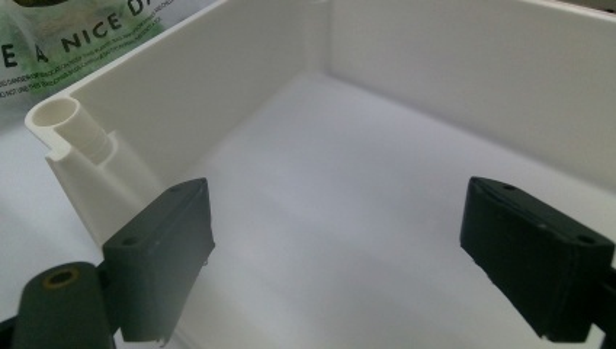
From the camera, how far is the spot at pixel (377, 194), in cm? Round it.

Around 18 centimeters

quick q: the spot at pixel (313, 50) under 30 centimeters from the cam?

Yep

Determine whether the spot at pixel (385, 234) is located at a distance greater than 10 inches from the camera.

Nope

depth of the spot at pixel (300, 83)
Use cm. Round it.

Around 24 centimeters

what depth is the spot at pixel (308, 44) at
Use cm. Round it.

Around 23 centimeters

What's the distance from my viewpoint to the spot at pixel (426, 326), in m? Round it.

Around 0.14 meters

